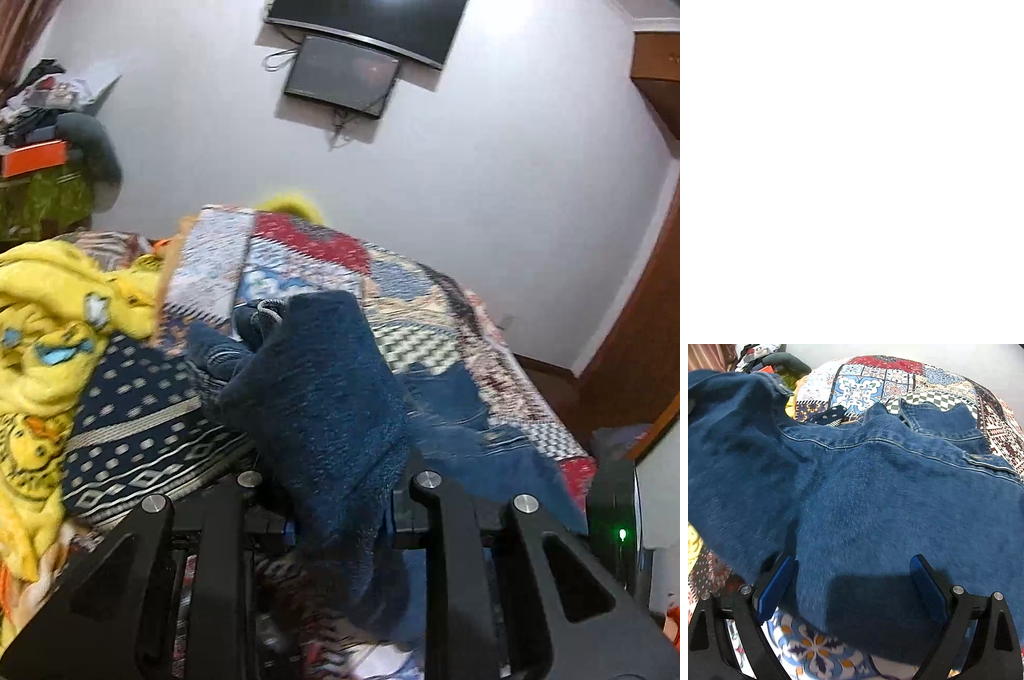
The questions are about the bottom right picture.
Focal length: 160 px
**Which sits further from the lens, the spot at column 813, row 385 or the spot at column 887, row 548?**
spot at column 813, row 385

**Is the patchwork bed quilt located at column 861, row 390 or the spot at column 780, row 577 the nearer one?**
spot at column 780, row 577

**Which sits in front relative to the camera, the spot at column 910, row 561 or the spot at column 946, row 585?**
spot at column 946, row 585

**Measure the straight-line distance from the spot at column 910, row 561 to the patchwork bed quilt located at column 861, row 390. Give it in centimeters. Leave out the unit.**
42.9

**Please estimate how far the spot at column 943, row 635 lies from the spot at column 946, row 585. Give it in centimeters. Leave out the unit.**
3.4

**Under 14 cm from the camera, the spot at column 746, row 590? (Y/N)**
Y

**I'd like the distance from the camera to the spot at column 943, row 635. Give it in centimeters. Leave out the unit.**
4.1

